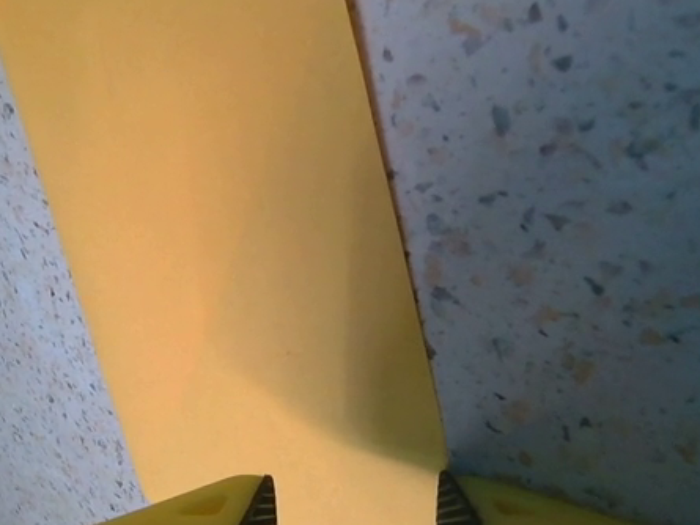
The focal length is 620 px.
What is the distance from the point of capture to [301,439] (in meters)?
0.11

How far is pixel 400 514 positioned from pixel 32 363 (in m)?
0.14

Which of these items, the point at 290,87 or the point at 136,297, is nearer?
the point at 290,87

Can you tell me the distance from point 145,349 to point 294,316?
0.06 m

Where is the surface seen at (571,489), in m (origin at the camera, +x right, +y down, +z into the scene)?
(0.029, 0.029, 0.078)

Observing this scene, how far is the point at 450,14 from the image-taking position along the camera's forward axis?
0.224 ft

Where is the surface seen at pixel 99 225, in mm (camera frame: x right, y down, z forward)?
(-55, -8, 135)

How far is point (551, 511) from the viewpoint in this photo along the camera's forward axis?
0.07m

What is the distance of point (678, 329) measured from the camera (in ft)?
0.21

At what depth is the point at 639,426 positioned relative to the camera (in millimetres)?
70

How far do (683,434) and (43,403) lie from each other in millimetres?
195

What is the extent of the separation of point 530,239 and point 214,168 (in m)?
0.06

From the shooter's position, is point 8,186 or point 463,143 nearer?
point 463,143

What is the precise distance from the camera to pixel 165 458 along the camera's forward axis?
154 mm

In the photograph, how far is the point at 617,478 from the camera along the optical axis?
0.07 m

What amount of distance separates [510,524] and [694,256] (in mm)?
37

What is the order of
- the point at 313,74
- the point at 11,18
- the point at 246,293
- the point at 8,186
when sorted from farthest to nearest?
1. the point at 8,186
2. the point at 11,18
3. the point at 246,293
4. the point at 313,74

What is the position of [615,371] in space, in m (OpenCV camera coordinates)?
(0.030, 0.012, 0.069)

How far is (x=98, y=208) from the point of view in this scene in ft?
0.44

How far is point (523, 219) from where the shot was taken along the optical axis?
2.78 inches

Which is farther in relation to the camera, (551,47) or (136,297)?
(136,297)

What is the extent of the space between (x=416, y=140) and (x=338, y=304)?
0.098 ft

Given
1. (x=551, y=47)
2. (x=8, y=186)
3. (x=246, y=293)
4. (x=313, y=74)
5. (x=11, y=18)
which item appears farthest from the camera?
(x=8, y=186)
